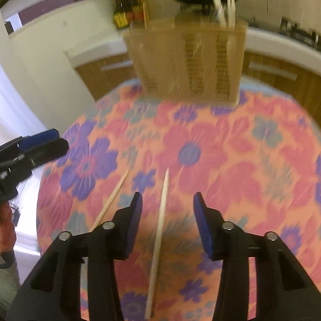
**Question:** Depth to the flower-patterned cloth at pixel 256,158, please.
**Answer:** Around 17.9cm

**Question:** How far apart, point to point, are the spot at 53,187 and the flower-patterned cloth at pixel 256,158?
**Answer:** Around 34.8cm

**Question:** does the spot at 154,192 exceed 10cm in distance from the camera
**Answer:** Yes

